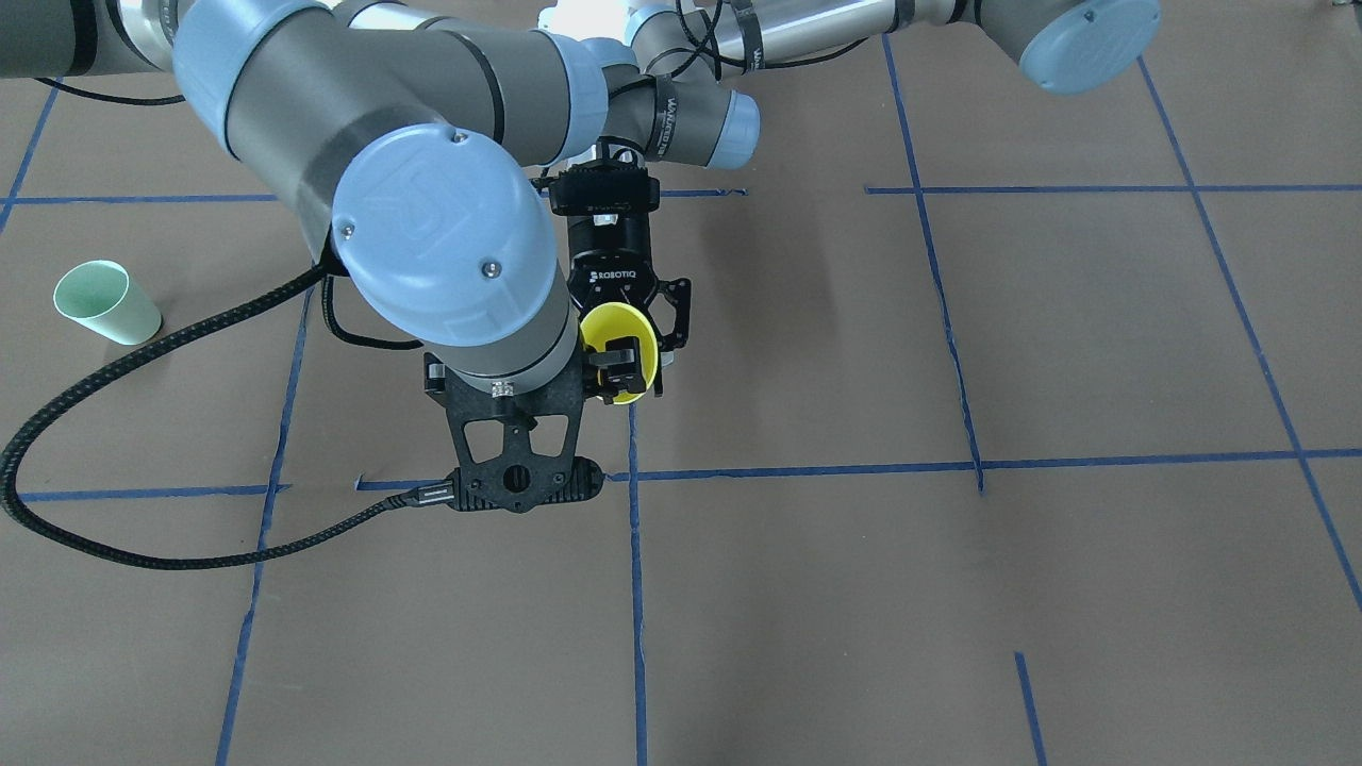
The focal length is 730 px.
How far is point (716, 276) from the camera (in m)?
0.95
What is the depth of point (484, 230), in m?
0.27
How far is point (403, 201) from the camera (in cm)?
26.5
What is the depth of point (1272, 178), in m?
1.07
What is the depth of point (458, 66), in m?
0.36
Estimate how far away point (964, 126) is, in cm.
107.1
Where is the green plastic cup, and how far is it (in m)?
(100, 295), 0.855 m
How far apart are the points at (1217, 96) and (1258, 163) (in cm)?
13.1
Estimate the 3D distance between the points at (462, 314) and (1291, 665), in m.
0.95
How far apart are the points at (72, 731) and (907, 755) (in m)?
0.81
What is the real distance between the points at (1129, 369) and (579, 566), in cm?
71.7
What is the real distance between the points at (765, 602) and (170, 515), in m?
0.65
